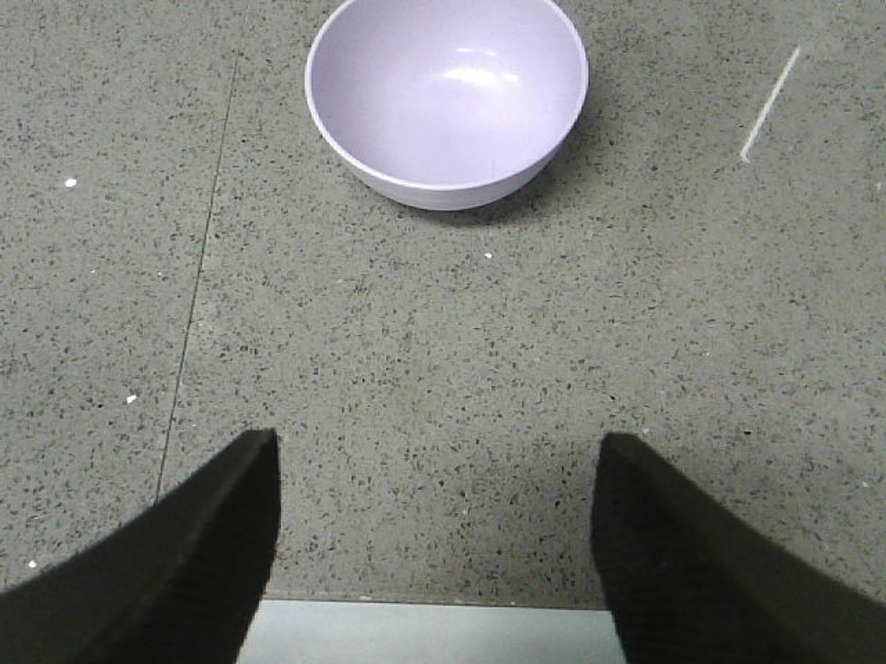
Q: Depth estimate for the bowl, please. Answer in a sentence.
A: Looking through the camera, the bowl is about 37.5 cm away.
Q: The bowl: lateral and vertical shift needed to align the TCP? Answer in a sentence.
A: Aiming the tool tip at the bowl without moving forward requires 0.5 cm to the right and 4.3 cm up.
